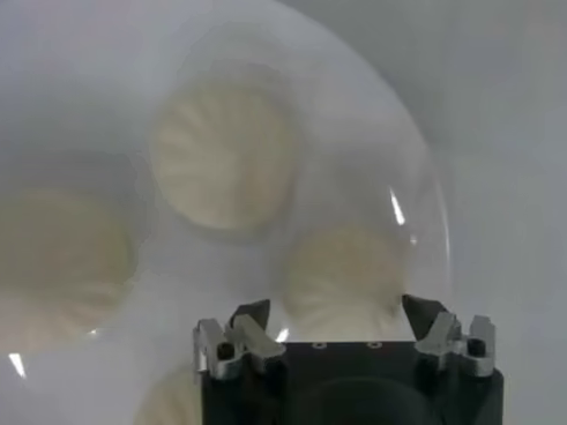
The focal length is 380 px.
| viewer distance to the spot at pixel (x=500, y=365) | 0.29 meters |
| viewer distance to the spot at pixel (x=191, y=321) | 0.23 meters |
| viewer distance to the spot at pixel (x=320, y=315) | 0.25 meters |
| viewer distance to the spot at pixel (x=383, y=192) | 0.24 meters |
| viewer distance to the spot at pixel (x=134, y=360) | 0.22 meters |
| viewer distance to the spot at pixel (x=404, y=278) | 0.24 meters |
